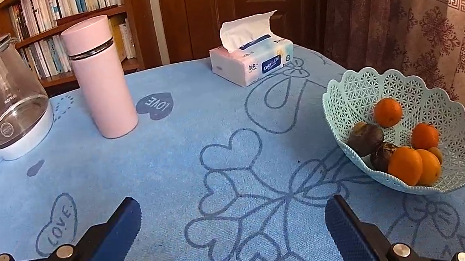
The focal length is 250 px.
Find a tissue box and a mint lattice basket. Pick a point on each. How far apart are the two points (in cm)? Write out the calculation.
Tissue box: pixel (259, 58), depth ≈ 39.7 cm
Mint lattice basket: pixel (349, 100), depth ≈ 31.0 cm
Gap across the image ≈ 13.8 cm
Depth gap = 39.7 - 31.0 = 8.7 cm
Total distance = sqrt(gap across the image^2 + depth gap^2) = sqrt(13.8^2 + 8.7^2) = 16.3 cm
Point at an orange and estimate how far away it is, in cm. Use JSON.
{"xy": [406, 165], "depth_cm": 19.4}
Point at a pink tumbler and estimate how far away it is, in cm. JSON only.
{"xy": [93, 58], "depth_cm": 25.8}
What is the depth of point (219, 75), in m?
0.443
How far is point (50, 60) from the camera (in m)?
1.027
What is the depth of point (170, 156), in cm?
29.1
